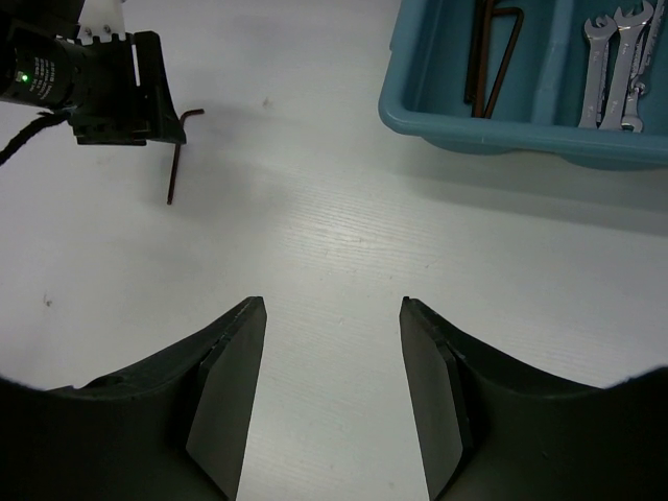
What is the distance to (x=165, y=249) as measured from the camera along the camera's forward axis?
1.533ft

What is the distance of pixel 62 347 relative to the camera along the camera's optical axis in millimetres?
466

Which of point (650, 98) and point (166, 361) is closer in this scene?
point (166, 361)

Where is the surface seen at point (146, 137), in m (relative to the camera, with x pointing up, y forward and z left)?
(0.106, 0.388, 0.174)

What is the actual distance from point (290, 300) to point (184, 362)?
1.086 ft

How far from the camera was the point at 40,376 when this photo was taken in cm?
46.2

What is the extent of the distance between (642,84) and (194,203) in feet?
1.54

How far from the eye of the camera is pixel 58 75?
30.1cm

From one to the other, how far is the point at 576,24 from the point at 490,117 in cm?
12.9

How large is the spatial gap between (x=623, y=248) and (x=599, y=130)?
0.391 feet

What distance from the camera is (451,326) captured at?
0.11 meters

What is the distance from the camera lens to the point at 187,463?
0.07 metres

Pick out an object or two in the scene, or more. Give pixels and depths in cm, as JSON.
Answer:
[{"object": "teal tray", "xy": [501, 134], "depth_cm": 31.6}]

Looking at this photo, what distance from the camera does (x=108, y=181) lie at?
0.52m

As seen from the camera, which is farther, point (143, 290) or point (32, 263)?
point (32, 263)

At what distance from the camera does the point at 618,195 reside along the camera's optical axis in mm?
370

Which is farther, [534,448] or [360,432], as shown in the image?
[360,432]

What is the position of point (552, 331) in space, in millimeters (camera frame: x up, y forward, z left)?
(-71, 353, -193)
